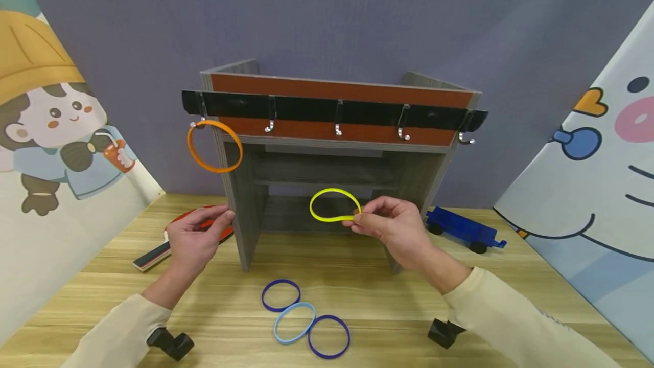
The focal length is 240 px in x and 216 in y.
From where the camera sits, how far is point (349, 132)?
0.307 m

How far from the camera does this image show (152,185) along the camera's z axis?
2.166 ft

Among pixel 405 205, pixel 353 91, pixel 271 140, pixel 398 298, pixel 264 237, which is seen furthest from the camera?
pixel 264 237

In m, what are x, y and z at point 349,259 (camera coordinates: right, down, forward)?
(0.055, 0.185, 0.525)

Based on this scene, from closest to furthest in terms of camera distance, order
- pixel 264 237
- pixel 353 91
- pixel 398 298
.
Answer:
pixel 353 91 < pixel 398 298 < pixel 264 237

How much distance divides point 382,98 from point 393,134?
2.21 inches

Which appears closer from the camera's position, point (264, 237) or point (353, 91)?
point (353, 91)

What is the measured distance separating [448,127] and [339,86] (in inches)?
6.02

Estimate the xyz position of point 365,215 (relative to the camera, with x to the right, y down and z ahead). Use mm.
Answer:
(56, 47, 323)

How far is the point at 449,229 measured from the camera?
61.3cm

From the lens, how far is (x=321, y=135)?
0.990ft

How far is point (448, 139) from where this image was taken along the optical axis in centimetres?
31.7

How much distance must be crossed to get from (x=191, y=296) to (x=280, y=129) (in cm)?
37.6

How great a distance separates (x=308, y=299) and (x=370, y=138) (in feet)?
1.105

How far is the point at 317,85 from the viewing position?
26.7 centimetres

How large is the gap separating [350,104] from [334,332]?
39.1cm

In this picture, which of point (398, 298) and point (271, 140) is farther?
point (398, 298)

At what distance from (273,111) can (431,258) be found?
0.273m

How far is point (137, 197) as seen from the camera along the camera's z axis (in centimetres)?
62.0

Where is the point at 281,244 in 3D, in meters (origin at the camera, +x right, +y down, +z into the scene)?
(-0.099, 0.154, 0.552)

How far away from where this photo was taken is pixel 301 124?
11.57 inches

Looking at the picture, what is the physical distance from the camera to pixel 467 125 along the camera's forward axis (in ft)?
0.977

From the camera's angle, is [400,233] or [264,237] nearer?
[400,233]
